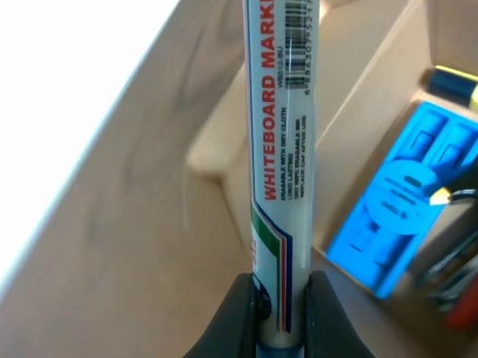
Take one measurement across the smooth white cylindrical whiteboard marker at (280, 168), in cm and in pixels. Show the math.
Real size ≈ 1.4 cm
Endpoints: (251, 168), (314, 168)
Apparent size = 314 - 251 = 63 px
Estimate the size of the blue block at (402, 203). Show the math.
Real size ≈ 14.3 cm
Endpoints: (355, 277), (459, 115)
Apparent size = √((459 - 355)² + (277 - 115)²) = 193 px
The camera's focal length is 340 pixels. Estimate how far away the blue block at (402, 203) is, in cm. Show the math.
Distance = focal length · real size / apparent size = 340 · 14.3 / 193 = 25.2 cm
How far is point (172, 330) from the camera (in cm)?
33.6
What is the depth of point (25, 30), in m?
0.344
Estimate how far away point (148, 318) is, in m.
0.351
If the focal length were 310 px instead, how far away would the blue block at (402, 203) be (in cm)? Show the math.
Distance = focal length · real size / apparent size = 310 · 14.3 / 193 = 23.0 cm
